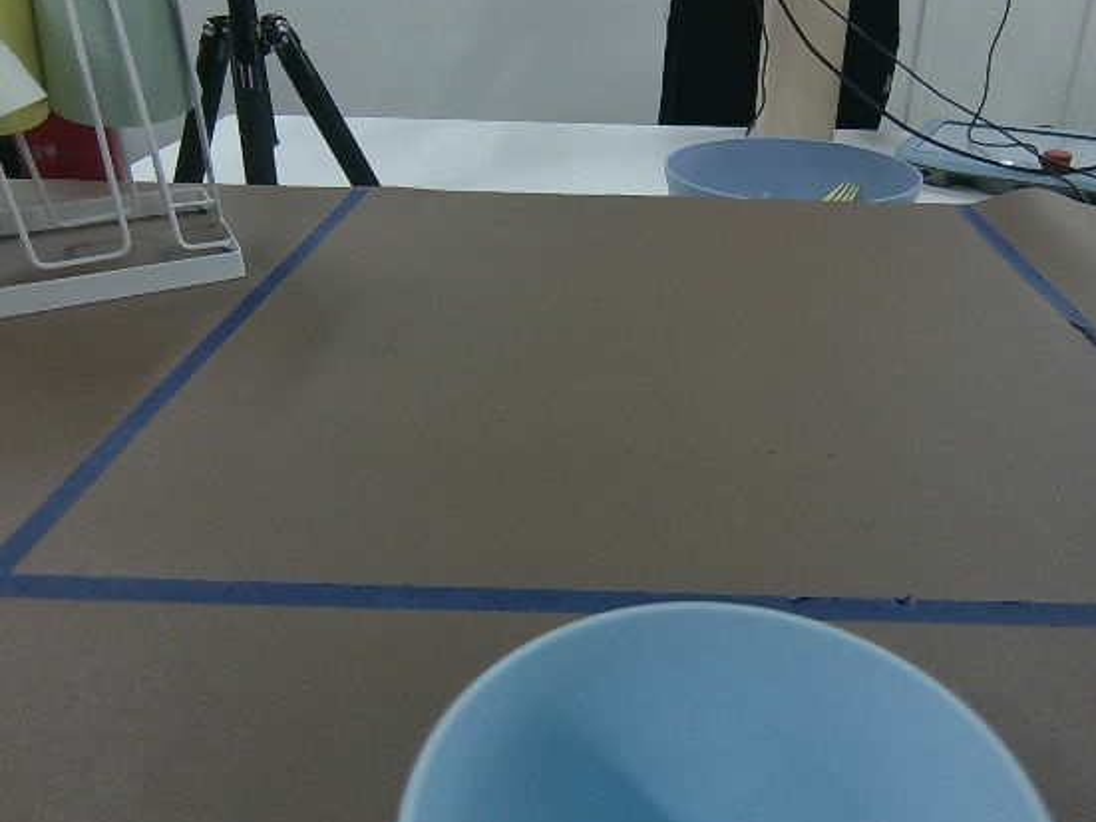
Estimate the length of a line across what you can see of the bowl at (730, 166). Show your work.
Physical size ≈ 19.6 cm
Edge pixels: (665, 165), (917, 172)
Apparent size = √((917 - 665)² + (172 - 165)²) = 252 px
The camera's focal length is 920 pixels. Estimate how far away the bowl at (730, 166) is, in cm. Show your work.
Depth = focal length × physical size / apparent size = 920 × 19.6 / 252 = 71.6 cm
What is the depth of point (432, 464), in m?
0.33
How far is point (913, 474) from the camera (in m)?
0.33
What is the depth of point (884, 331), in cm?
43.7
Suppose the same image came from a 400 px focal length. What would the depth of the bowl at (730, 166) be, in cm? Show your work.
Depth = focal length × physical size / apparent size = 400 × 19.6 / 252 = 31.1 cm
